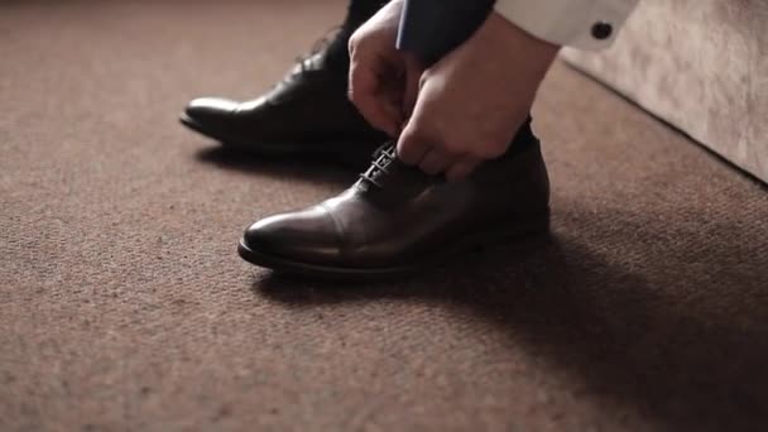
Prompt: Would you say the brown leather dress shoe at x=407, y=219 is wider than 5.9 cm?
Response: yes

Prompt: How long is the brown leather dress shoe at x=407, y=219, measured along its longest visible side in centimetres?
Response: It's 28.8 cm long.

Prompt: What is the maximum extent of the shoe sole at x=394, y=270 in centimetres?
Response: 27.7 cm end to end.

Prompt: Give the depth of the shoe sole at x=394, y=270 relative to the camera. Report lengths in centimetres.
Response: It's roughly 115.2 cm from the lens.

